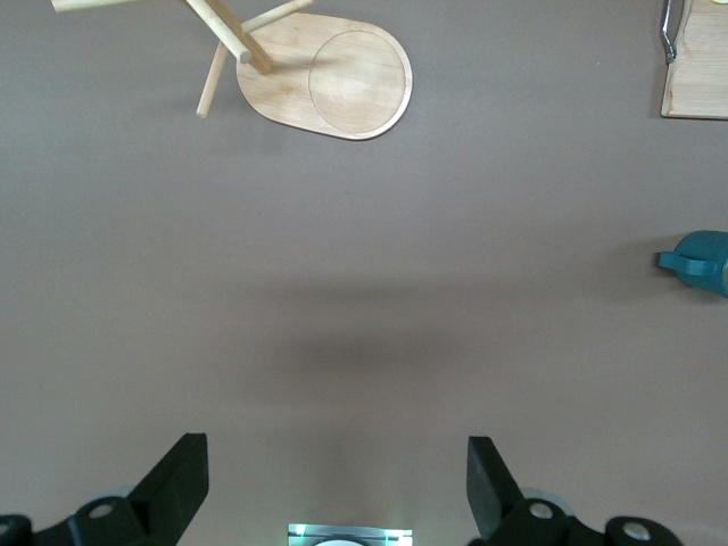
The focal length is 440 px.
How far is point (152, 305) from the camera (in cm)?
61.7
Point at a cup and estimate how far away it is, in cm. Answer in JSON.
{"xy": [698, 261], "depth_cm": 51.1}
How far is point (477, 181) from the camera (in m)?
0.569
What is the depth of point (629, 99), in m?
0.542
